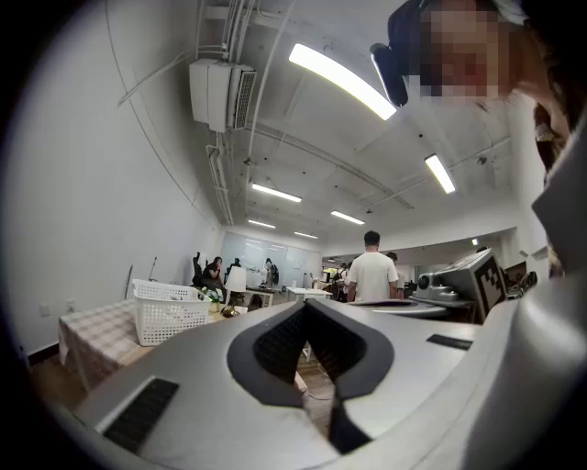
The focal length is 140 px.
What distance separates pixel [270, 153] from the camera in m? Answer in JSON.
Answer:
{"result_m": 2.94}
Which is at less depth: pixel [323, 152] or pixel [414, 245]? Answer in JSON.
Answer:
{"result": "pixel [323, 152]"}
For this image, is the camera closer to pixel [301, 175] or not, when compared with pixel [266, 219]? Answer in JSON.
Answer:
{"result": true}
